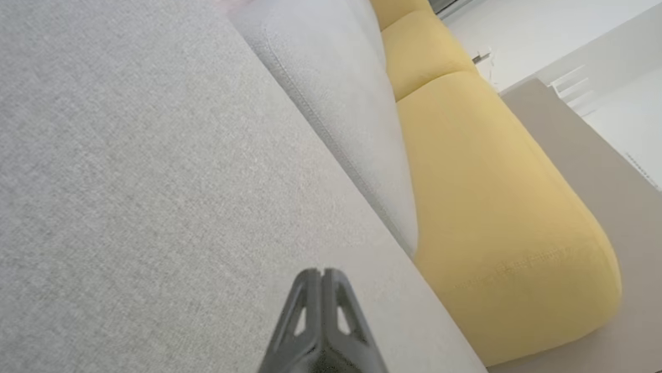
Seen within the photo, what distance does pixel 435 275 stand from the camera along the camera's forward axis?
0.88m

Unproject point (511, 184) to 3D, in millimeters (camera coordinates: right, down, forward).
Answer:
(419, -3, 974)

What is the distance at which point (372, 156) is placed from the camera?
31.84 inches

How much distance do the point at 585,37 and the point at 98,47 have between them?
2.20m

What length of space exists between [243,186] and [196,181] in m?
0.04

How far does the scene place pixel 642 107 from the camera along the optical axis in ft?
5.93

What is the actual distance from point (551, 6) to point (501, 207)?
1986 millimetres

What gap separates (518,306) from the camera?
2.719ft

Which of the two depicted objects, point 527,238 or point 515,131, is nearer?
point 527,238

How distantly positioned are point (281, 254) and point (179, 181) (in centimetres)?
9.0

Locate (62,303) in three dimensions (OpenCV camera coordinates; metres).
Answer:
(-0.110, 0.047, 0.158)

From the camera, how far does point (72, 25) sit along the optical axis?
23.5 centimetres

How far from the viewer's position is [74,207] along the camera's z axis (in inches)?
7.08

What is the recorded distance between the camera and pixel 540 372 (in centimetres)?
88.7

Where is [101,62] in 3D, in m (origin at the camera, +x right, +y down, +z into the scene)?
(-0.130, -0.070, 0.239)

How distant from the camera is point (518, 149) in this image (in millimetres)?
1096

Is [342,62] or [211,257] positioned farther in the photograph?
[342,62]

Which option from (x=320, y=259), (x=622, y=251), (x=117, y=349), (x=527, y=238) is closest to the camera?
(x=117, y=349)

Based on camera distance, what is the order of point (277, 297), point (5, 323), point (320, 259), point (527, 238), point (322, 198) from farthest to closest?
point (527, 238) → point (322, 198) → point (320, 259) → point (277, 297) → point (5, 323)

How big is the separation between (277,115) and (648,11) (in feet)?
6.80

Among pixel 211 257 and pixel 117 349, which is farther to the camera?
pixel 211 257

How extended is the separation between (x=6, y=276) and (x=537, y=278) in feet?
2.79

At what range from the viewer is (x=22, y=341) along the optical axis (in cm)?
14.1
